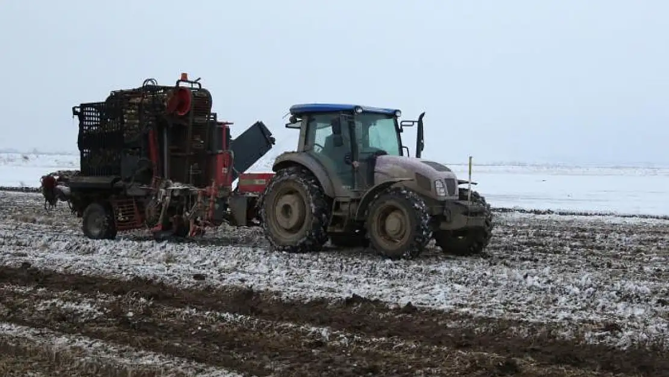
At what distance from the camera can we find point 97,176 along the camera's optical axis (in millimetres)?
13344

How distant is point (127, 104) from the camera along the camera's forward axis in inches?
513

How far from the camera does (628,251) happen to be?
12125 millimetres

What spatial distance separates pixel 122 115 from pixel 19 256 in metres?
3.34

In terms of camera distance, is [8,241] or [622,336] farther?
[8,241]

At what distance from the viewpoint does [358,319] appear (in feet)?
22.7

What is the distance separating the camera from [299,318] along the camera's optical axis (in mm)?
6992

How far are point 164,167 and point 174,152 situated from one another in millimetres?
350

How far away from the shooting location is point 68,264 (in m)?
9.66

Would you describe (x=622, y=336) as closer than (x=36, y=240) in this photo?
Yes

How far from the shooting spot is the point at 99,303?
7.53 metres

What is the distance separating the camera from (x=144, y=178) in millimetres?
12961

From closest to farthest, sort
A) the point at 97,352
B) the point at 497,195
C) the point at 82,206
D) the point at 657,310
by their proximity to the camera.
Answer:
the point at 97,352, the point at 657,310, the point at 82,206, the point at 497,195

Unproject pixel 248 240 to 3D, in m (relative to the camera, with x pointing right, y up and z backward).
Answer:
(-1.42, -0.86, -13.41)

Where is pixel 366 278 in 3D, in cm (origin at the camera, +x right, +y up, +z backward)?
(35, -99, -895)

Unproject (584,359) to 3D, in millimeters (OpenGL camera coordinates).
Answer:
(1746, -1193, -5656)

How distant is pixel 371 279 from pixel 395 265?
1169 millimetres

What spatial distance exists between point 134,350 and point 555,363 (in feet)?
9.81

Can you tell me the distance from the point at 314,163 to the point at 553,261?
3.48 m

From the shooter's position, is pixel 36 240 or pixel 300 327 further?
pixel 36 240

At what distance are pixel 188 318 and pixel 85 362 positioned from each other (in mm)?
1525

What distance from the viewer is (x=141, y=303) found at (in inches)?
297

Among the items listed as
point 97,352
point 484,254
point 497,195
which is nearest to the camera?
point 97,352
